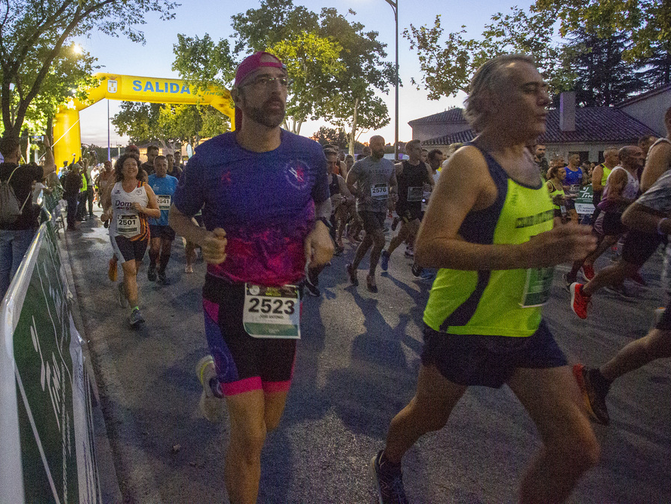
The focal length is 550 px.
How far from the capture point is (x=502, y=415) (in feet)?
12.4

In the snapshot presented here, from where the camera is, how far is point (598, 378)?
11.6ft

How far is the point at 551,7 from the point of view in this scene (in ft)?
45.5

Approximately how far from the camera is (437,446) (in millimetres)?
3347

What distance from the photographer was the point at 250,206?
2313 mm

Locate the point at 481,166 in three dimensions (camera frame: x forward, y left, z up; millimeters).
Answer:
(2038, -543, 317)

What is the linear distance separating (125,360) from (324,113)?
30819mm

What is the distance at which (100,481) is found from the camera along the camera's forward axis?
9.37 ft

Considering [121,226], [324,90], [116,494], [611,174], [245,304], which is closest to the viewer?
[245,304]

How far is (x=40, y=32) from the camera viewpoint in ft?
39.5

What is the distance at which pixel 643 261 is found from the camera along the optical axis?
496 cm

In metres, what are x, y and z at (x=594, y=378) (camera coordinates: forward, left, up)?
(3.55, -1.67, -0.81)

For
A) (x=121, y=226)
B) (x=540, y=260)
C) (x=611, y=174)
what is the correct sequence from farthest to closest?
(x=611, y=174), (x=121, y=226), (x=540, y=260)

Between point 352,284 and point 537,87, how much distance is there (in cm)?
602

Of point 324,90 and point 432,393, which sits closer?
point 432,393

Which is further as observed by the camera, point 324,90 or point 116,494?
point 324,90

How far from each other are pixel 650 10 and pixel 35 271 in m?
13.8

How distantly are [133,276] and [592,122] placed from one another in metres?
46.4

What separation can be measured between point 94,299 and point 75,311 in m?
0.84

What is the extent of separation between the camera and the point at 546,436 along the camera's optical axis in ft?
6.69

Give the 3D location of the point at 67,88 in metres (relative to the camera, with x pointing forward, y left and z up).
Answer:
(15.10, 7.39, 4.52)

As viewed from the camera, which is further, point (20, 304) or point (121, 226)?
point (121, 226)

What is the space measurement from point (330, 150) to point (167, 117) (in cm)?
3831
